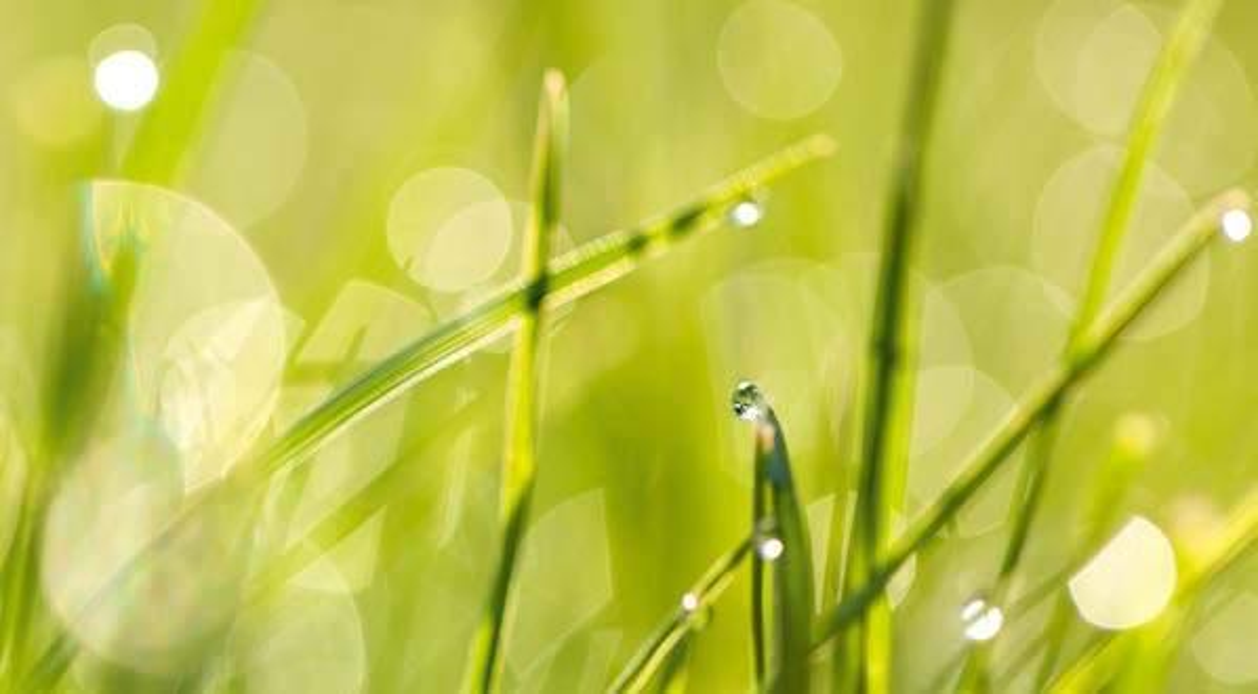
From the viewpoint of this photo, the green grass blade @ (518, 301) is 215mm away.
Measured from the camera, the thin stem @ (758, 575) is 202mm away.
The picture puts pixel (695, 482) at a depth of 270mm.
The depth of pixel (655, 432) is 285mm.
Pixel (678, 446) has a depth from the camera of 278mm.
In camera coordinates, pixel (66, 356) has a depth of 222mm.
